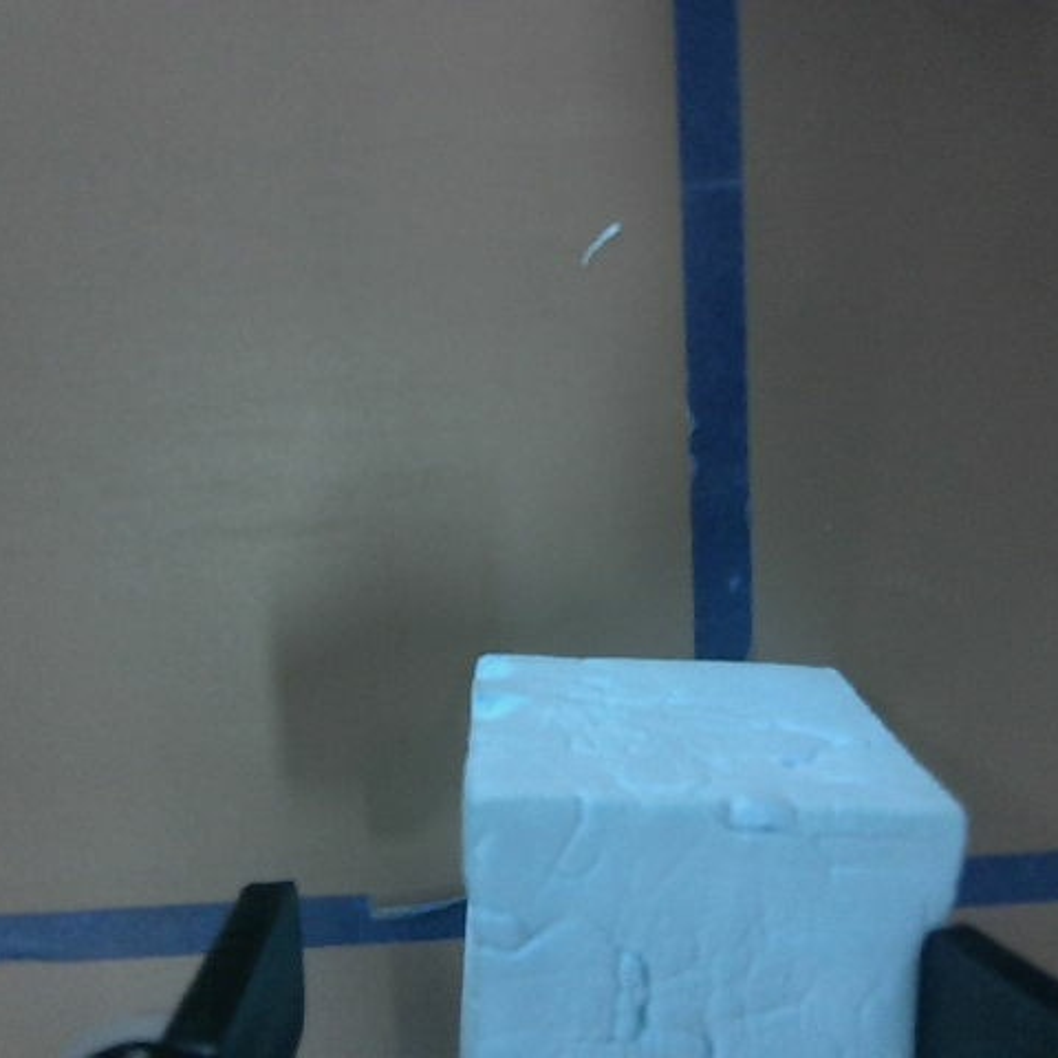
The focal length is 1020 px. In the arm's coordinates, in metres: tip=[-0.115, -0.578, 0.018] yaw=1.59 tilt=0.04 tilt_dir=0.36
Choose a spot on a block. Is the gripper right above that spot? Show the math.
Block: at (708, 860)
Spot straight below the gripper: (603, 899)
Offset right in the image ≈ 0.009 m
Offset up in the image ≈ 0.025 m
Image right, in the arm's axes = (cos(yaw), sin(yaw)) = (cos(1.59), sin(1.59)) = (-0.019, 1.000)
Image up, in the arm's axes = (-sin(yaw), cos(yaw)) = (-1.000, -0.019)
Move = offset right × image right + offset up × image up = 0.009 × (-0.019, 1.000) + 0.025 × (-1.000, -0.019) = (-0.025, 0.009) m
New position = tip + move = (-0.115, -0.578) + (-0.025, 0.009) = (-0.140, -0.569) m
Distance to move = √((-0.025)² + 0.009²) = 0.027 m
Lined up (within 0.02 m)? 0.027 ≥ 0.02, so no
